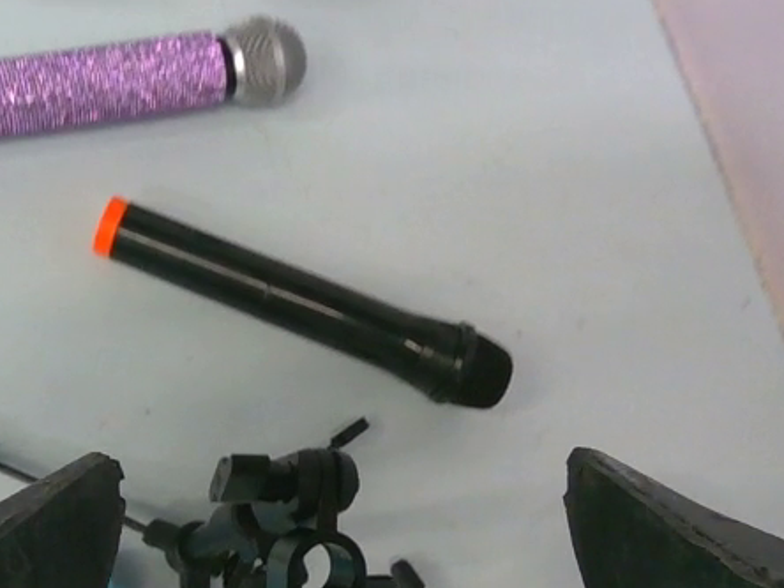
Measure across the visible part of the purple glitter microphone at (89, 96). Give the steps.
True size ≈ 3.9 cm
Edges: (82, 48), (93, 123)
Size in the image = √((93 − 82)² + (123 − 48)²) = 76 px
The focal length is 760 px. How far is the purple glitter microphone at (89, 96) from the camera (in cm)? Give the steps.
Depth = focal length × true size ÷ size in the image = 760 × 3.9 ÷ 76 = 39.0 cm
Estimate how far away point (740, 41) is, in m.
0.62
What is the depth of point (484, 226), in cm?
51.8
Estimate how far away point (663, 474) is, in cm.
50.9
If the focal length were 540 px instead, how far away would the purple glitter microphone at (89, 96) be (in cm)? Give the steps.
Depth = focal length × true size ÷ size in the image = 540 × 3.9 ÷ 76 = 27.7 cm
